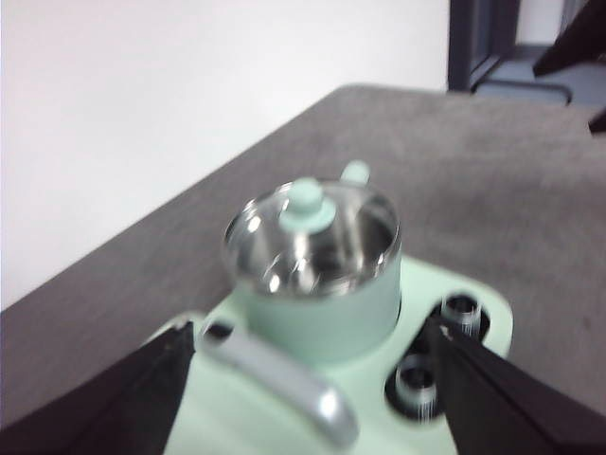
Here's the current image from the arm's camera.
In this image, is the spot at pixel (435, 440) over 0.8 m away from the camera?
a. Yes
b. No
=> b. No
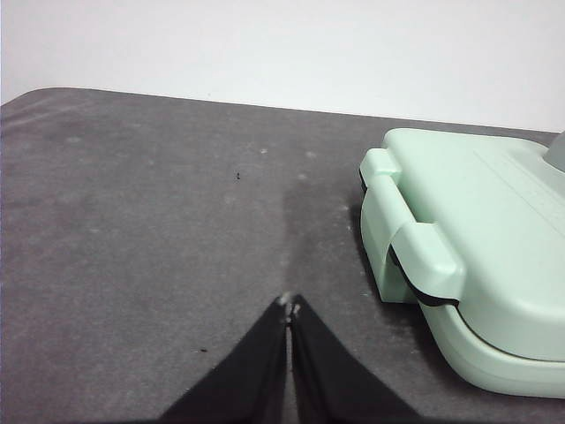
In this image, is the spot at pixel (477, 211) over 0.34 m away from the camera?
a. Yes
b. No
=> b. No
